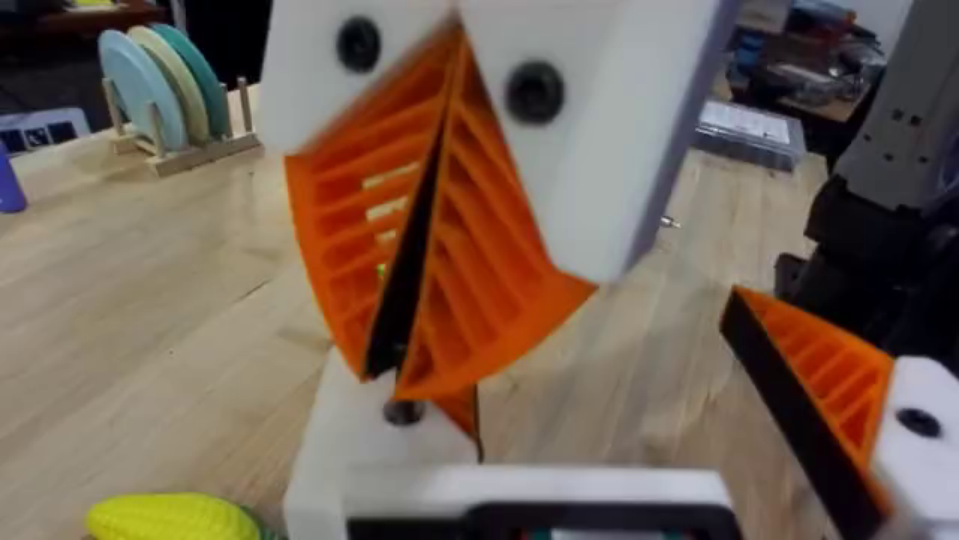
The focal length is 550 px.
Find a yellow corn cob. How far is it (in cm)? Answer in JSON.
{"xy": [161, 516], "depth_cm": 24.6}
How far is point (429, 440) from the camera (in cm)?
12.5
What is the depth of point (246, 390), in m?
0.343
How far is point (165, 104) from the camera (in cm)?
50.6
